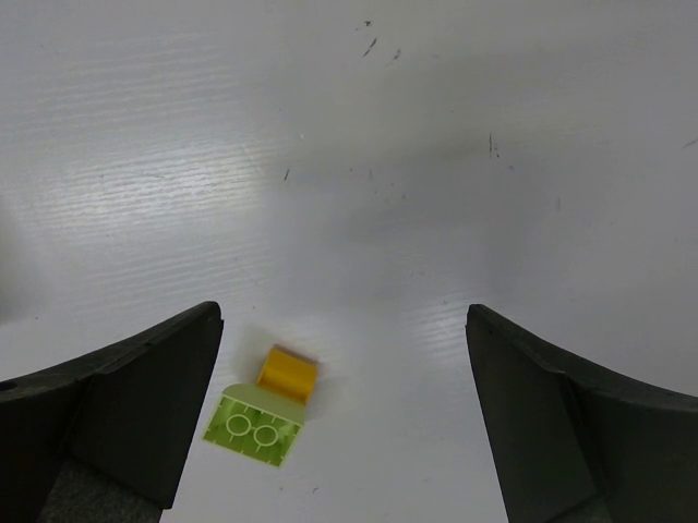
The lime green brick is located 12.0 cm from the end effector's fingertips.
